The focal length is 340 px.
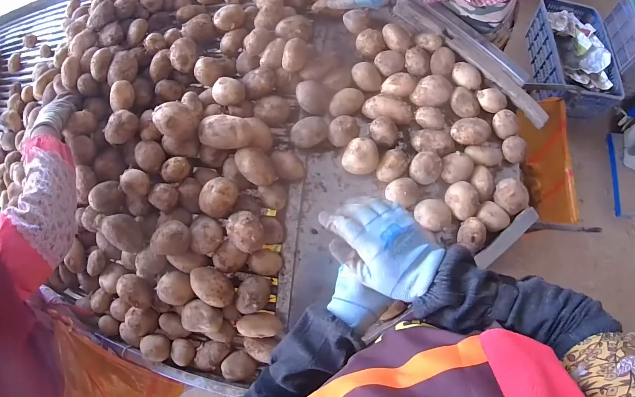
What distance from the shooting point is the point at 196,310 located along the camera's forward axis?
0.501 meters

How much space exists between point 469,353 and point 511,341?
0.130 feet

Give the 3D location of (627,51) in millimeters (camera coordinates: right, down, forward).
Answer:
(1248, -538, 806)

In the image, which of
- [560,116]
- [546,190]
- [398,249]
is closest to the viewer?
[398,249]

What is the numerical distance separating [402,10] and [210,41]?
0.416 meters

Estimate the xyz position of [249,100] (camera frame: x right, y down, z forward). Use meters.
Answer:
(-0.125, -0.174, 0.577)

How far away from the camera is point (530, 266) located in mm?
1134

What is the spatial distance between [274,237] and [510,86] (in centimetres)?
52.0

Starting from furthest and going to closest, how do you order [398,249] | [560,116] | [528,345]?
1. [560,116]
2. [398,249]
3. [528,345]

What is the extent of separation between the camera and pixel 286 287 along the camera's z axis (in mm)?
570

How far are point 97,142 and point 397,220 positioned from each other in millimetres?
569

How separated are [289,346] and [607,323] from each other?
348 mm

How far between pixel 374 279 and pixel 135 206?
43.6cm

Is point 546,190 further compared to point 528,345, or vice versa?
point 546,190

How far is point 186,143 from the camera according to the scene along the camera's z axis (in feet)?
1.802

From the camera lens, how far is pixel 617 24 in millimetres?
823

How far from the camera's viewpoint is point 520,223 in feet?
1.623

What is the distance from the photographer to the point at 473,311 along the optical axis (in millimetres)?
303

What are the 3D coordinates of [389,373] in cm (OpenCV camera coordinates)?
(6.0, 15.9, 26.6)

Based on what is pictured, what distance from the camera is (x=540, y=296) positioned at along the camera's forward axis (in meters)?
0.287

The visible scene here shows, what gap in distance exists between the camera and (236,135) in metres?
0.523

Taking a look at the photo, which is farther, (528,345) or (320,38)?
(320,38)
